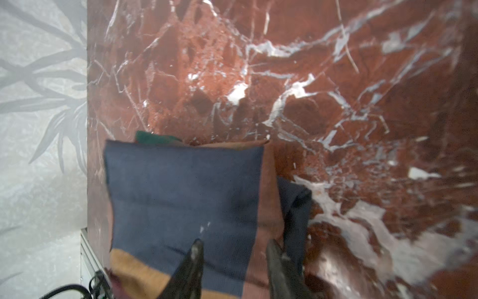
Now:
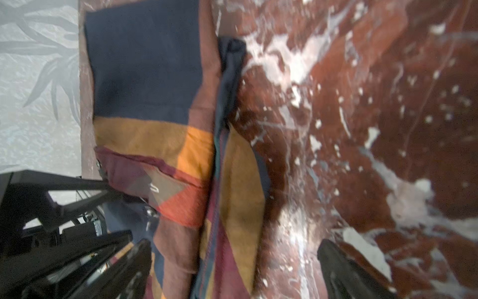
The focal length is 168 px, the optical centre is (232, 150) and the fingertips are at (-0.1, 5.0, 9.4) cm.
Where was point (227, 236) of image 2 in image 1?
out of view
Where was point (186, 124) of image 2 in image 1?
[238, 296]
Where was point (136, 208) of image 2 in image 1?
out of view
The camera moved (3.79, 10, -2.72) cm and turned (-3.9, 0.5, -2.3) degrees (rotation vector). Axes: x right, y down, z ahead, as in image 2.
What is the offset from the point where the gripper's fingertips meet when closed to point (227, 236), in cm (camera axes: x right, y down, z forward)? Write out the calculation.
Match in image 1: out of view, so can't triangulate
Depth ≈ 12.0 cm
Right of the camera ≈ -0.4 cm
Down from the camera ≈ 5.7 cm
From the fingertips = (right, down, depth) − fingertips = (-0.4, 5.7, 12.0) − (-0.1, 5.0, 9.4) = (-0.3, 0.7, 2.6) cm
Would the fingertips close on that exact spot? no
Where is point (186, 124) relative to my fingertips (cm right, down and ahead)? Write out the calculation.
Match in image 1: (238, 296)
Lens distortion: small
Corrected for the turn = (238, 296) rotated by (3.9, -0.5, 2.3) degrees = (231, 277)
Disparity in y = 277 − 124 = 153 px
Pixels from centre = 277 − 150 = 127 px
Depth = (focal length × move down − pixels from centre × move ahead) / disparity = (168 × 10 − 127 × (-2.72)) / 153 = (1680 − (-345.44)) / 153 = 2025.44 / 153 = 13.2 cm
Right of the camera ≈ -3.7 cm
Down from the camera ≈ -1.9 cm
From the fingertips = (right, down, depth) − fingertips = (-3.7, -1.9, 13.2) − (-0.1, 5.0, 9.4) = (-3.6, -6.9, 3.8) cm
Would the fingertips close on that exact spot? no
